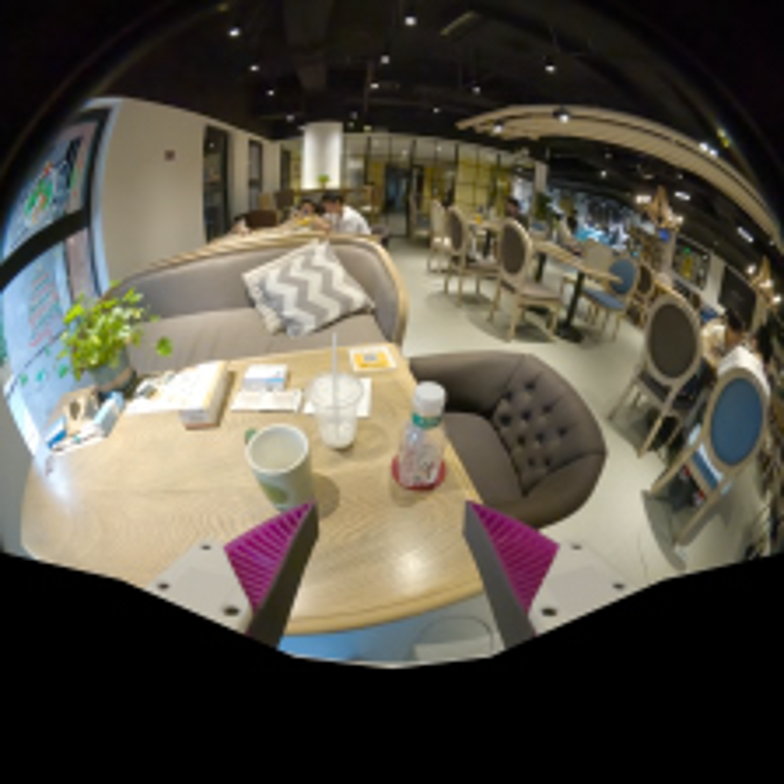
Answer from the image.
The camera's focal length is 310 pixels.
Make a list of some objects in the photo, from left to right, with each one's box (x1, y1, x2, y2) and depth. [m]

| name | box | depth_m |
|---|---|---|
| gray sofa | [119, 238, 406, 374] | 1.337 |
| book | [231, 388, 301, 413] | 0.579 |
| book | [242, 364, 287, 392] | 0.617 |
| white mug | [245, 424, 315, 511] | 0.422 |
| chevron throw pillow | [259, 245, 374, 336] | 1.255 |
| clear plastic cup | [308, 374, 364, 448] | 0.445 |
| book | [350, 346, 396, 371] | 0.736 |
| plastic bottle | [399, 382, 444, 486] | 0.393 |
| brown tufted armchair | [410, 350, 606, 528] | 0.780 |
| green potted plant | [532, 192, 556, 231] | 4.954 |
| blue wooden chair | [581, 259, 640, 340] | 2.526 |

